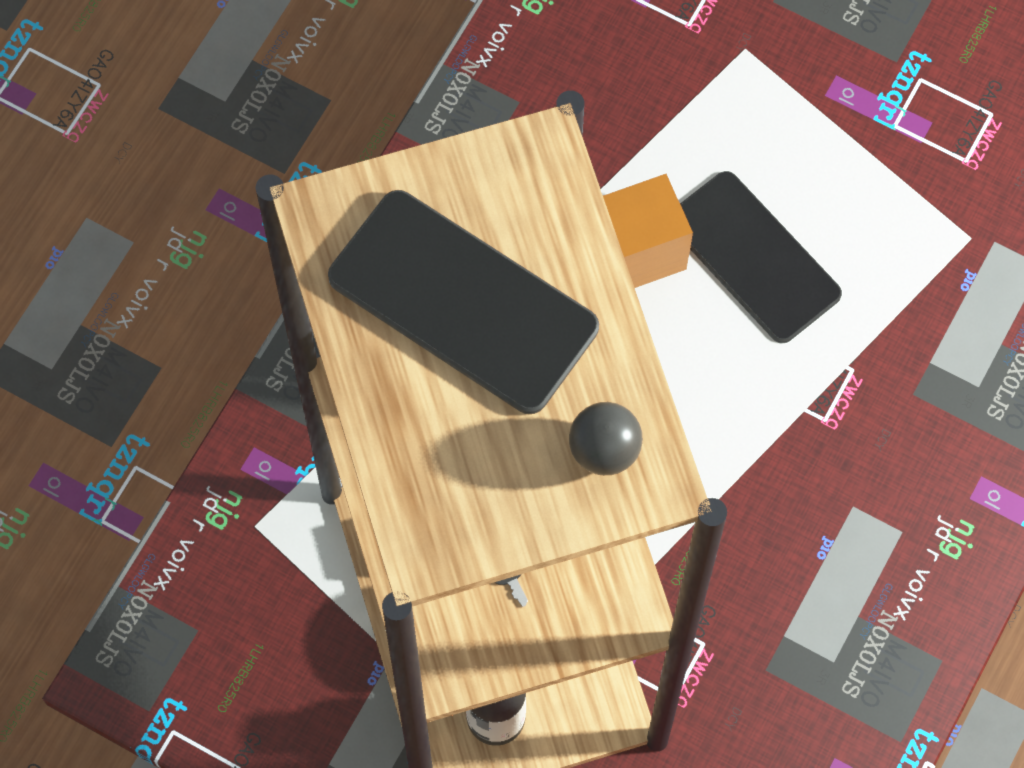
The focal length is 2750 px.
Could you estimate how far the ball at (605, 438) is from the camera?
=> 157 cm
Could you estimate how far the phone at (464, 301) is from the camera?
=> 163 cm
Could you estimate how far point (440, 163) is from the camera?
=> 167 cm
Could you estimate how far point (487, 198) is from the camera?
=> 166 cm
Could you estimate how far point (76, 766) is from the camera?
=> 299 cm
